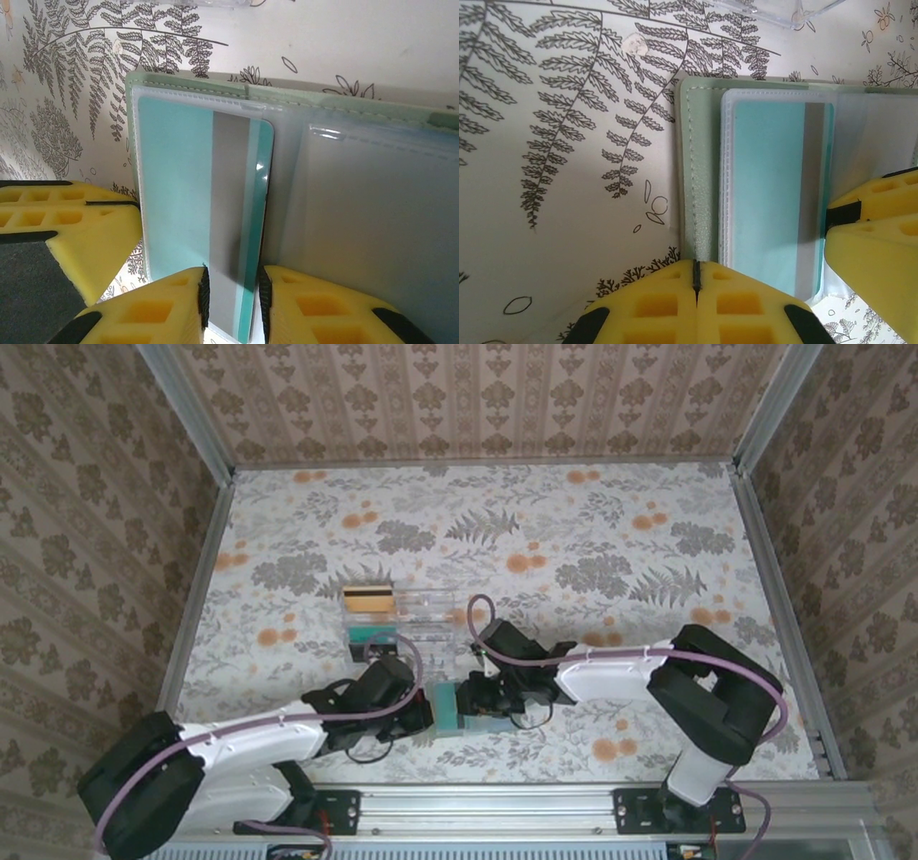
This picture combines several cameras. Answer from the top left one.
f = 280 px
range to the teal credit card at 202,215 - 99 mm
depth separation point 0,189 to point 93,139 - 27 mm
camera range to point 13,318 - 98 mm
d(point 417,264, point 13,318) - 128 mm
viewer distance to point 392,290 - 68 mm
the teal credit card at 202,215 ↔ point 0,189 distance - 94 mm
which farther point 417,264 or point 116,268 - point 116,268
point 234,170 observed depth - 84 mm
